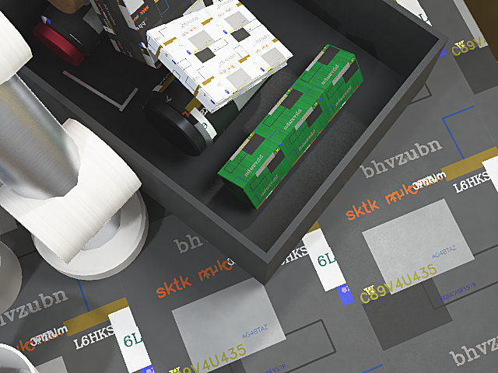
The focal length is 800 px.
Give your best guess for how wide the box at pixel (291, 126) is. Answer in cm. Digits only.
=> 5.7
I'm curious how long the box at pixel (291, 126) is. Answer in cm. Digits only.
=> 20.3
